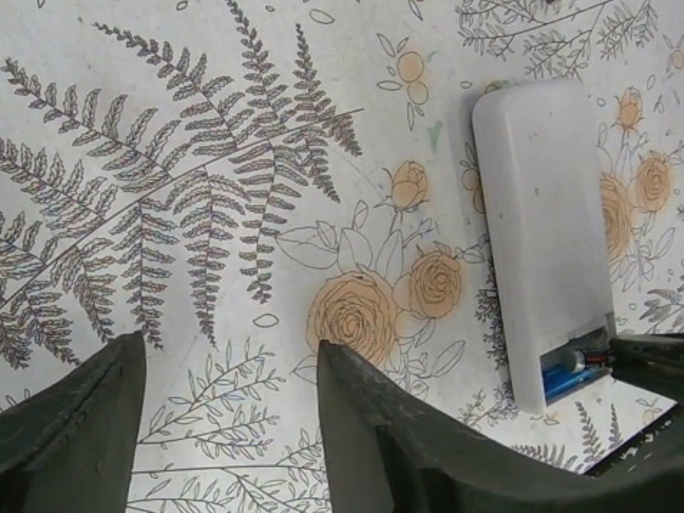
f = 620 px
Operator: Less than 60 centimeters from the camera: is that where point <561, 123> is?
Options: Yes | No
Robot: Yes
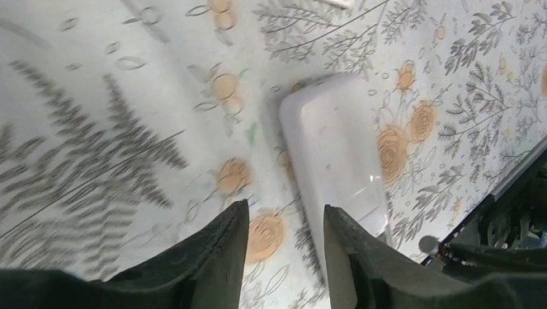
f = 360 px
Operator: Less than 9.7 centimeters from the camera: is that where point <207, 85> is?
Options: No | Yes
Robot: No
